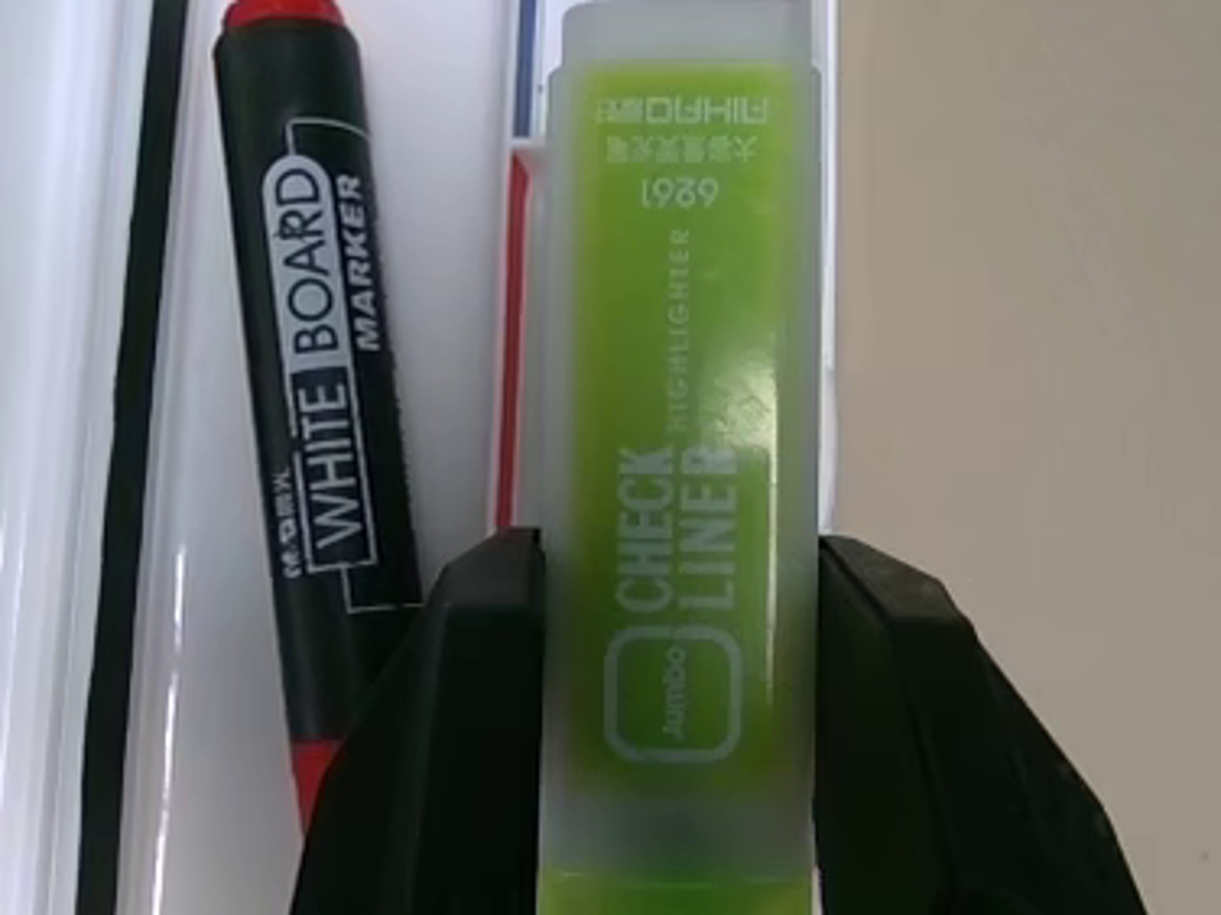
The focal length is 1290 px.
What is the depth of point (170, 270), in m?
0.165
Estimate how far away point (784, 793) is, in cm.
10.9
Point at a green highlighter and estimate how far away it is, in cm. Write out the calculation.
Position in the image: (683, 290)
Opposite edges: (545, 545), (815, 546)
Size in pixels = √((815 − 545)² + (546 − 545)²) = 270 px
True size ≈ 2.3 cm
Distance = focal length × true size / size in pixels = 1290 × 2.3 / 270 = 11.0 cm
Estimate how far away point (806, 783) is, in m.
0.110
